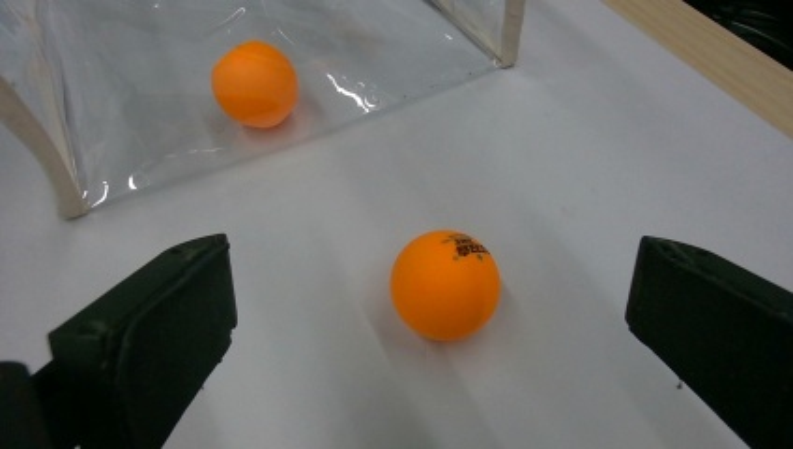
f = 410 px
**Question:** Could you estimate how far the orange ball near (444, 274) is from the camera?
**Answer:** Relative to the camera, the orange ball near (444, 274) sits at a depth of 13.3cm.

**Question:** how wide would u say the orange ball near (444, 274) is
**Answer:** A gripper closing on the orange ball near (444, 274) needs an opening of about 3.8cm.

